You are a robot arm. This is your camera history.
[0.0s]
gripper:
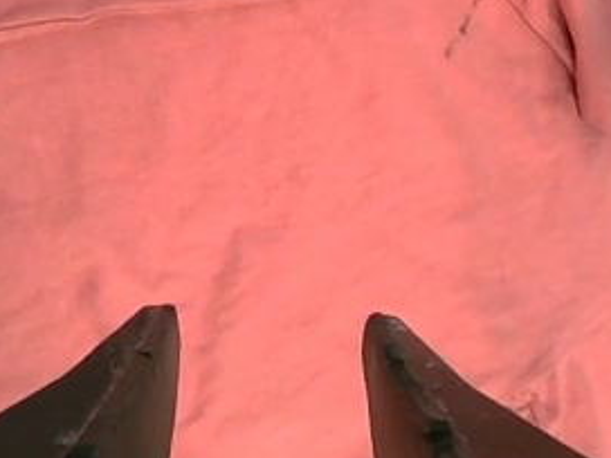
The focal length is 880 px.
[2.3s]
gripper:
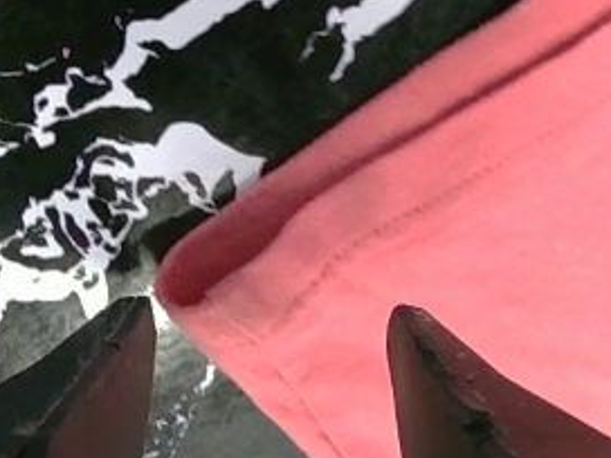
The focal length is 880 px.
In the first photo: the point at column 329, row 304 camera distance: 14.3 in.
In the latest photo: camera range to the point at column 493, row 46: 5.9 in.
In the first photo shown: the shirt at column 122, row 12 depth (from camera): 11.2 in.
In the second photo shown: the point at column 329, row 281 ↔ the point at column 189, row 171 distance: 1.4 in.
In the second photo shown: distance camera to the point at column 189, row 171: 5.8 in.
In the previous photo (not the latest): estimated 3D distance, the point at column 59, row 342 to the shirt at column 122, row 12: 4.4 in.
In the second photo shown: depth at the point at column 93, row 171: 5.6 in.
